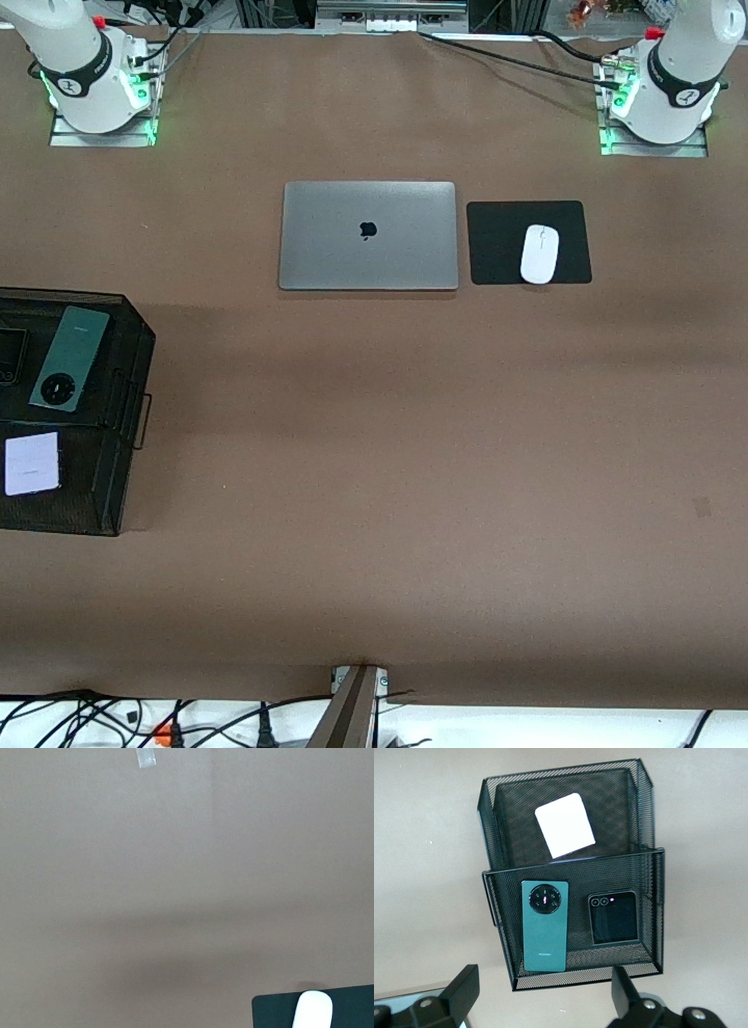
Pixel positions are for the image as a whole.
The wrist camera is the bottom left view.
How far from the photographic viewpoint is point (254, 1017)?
0.620m

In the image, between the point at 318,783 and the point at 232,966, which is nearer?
the point at 318,783

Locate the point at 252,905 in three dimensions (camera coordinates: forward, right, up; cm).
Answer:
(59.2, 10.1, -2.6)

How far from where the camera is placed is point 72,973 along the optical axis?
0.609 metres

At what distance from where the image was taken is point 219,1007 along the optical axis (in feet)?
2.032

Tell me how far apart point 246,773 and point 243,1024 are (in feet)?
1.291

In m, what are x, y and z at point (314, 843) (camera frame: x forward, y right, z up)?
(0.577, 0.190, 0.066)

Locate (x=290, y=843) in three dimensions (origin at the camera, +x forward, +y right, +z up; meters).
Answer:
(0.577, 0.154, 0.066)

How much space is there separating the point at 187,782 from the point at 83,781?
0.489ft

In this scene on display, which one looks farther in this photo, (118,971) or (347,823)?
(118,971)

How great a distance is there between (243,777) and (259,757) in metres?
0.035

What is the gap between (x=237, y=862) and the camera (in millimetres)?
582

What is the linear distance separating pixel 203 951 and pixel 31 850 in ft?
0.990

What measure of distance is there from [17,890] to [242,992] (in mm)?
386

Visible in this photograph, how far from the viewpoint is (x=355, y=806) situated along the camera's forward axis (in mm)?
568

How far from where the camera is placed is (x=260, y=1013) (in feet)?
2.032

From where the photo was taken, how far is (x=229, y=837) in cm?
57.5

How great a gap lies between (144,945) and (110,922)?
63 millimetres

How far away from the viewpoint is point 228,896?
59.0cm

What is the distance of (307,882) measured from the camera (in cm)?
58.7

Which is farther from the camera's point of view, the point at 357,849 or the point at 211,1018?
the point at 211,1018
